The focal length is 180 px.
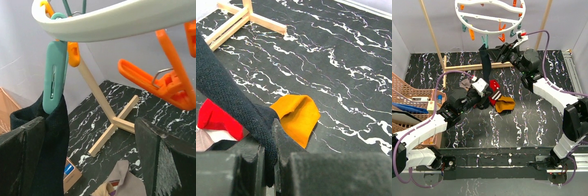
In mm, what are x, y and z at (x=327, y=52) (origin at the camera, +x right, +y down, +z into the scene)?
(85, -122, 482)

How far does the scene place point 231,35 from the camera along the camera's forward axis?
50.4 cm

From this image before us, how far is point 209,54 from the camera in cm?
7.2

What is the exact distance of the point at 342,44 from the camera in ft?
1.639

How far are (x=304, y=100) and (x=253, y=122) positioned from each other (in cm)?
27.8

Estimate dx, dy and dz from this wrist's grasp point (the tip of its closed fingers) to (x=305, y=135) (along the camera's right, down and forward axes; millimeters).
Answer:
(41, 47, 171)

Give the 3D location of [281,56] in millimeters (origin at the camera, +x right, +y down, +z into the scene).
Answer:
(-35, -111, 471)

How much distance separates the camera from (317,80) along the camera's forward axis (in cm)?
43.2

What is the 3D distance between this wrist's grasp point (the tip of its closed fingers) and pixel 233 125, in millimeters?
198

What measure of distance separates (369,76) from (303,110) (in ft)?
0.647

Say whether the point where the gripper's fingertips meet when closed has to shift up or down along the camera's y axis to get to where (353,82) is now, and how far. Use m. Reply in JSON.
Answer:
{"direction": "up", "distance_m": 0.055}

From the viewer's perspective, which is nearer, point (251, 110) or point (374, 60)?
point (251, 110)

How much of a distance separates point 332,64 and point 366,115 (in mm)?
152

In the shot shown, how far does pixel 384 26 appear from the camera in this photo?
54.3cm

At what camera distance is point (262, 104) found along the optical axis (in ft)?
1.284

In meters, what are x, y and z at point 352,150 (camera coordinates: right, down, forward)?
(0.111, 0.099, 0.349)

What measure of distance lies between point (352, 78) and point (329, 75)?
0.054 meters

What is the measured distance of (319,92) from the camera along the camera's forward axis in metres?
0.414

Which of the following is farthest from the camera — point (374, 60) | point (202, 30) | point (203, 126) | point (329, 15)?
point (329, 15)

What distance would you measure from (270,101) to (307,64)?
0.139m

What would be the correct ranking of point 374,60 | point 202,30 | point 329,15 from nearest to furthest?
point 374,60
point 202,30
point 329,15

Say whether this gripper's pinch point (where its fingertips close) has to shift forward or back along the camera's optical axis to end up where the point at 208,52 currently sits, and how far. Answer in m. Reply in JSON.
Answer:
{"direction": "back", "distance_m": 0.076}

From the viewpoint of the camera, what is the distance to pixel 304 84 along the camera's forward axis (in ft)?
1.392

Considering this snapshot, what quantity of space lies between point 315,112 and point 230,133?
0.560ft

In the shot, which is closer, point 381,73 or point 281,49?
point 381,73

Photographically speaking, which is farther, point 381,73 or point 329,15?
point 329,15

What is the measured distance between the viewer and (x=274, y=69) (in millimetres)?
446
